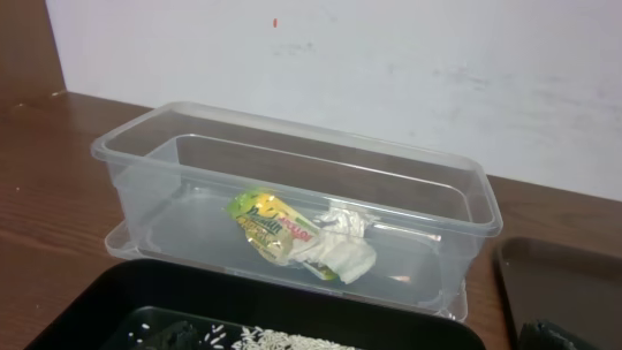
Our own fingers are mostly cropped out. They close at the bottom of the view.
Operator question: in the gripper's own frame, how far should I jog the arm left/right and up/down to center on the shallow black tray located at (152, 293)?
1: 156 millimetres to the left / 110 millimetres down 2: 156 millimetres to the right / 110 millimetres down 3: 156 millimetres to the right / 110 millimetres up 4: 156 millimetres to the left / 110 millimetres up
1
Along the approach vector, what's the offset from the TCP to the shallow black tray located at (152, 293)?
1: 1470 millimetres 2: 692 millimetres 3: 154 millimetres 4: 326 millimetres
3
